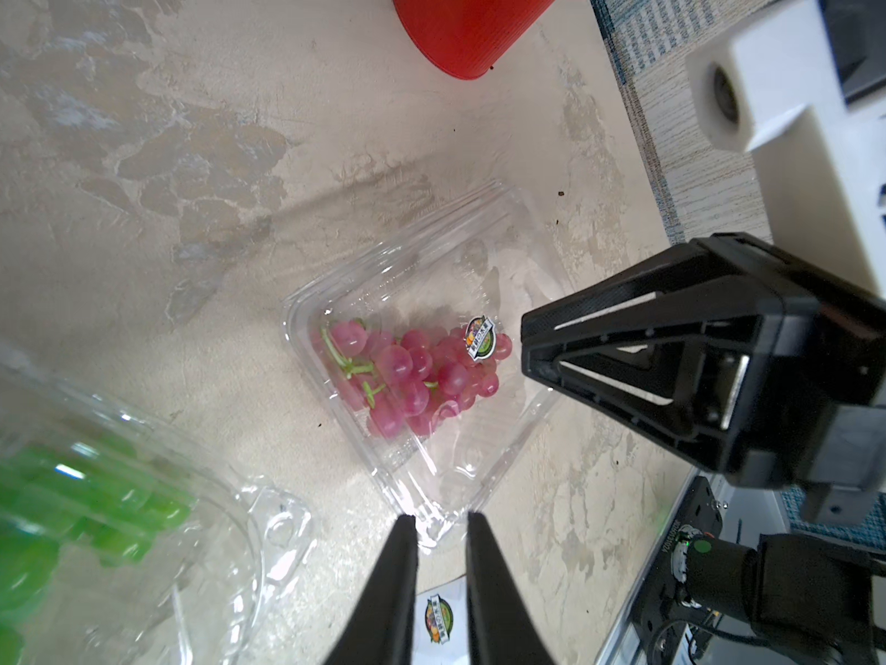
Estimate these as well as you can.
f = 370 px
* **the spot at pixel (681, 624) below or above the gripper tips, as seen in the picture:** below
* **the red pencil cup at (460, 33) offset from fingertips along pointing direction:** 0.275 meters
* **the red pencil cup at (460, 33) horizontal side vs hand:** right
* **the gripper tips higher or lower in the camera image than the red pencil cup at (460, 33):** lower
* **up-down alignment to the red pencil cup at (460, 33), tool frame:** 0.142 meters up
